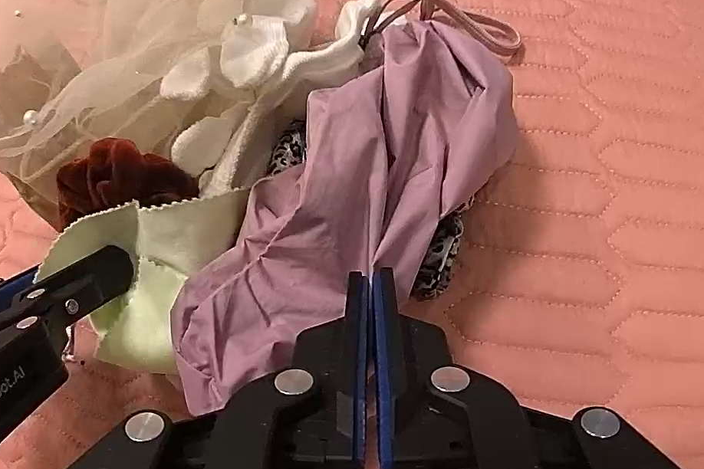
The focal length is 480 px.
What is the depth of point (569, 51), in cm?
21.5
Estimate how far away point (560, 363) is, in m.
0.150
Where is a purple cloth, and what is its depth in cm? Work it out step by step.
Position in the image: (409, 138)
Edges: (269, 177), (412, 284)
Span in pixels = √((412 − 269)² + (284 − 177)²) = 179 px
True span ≈ 5.3 cm
Depth = focal length × true span ÷ span in pixels = 480 × 5.3 ÷ 179 = 14.2 cm
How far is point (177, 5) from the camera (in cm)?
14.6
